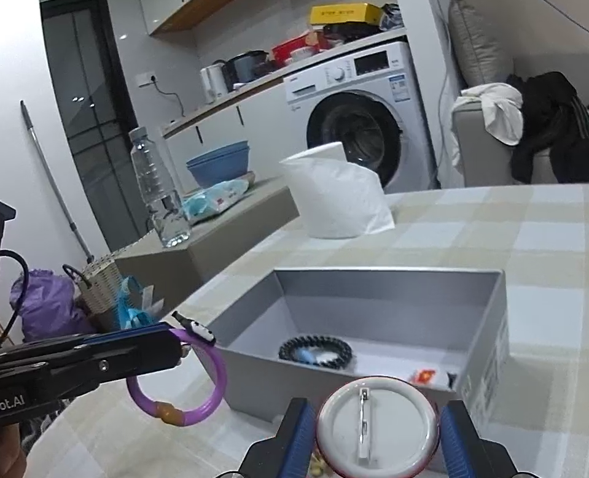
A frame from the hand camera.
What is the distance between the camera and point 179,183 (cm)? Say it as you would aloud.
two hundred sixty-four centimetres
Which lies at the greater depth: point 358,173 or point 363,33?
point 363,33
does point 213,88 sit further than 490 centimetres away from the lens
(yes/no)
no
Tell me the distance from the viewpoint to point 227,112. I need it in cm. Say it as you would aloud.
two hundred nine centimetres
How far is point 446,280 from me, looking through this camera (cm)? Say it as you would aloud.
twenty-one centimetres
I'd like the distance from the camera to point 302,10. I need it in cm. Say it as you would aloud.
two hundred eight centimetres
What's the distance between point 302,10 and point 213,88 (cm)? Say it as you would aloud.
seventy-three centimetres
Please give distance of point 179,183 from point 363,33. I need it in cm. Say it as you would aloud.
one hundred sixty-six centimetres
